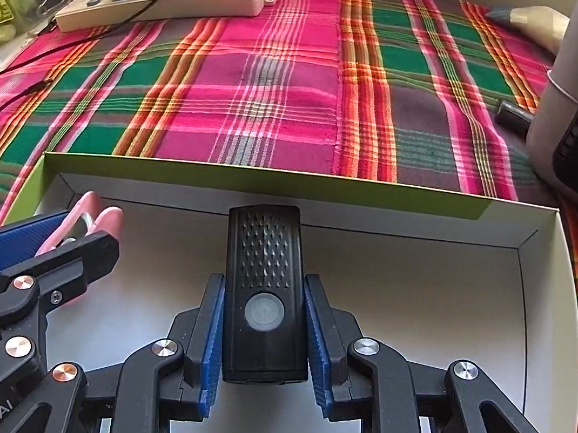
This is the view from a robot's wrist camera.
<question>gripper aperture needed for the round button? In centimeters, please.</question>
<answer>1.3 cm</answer>
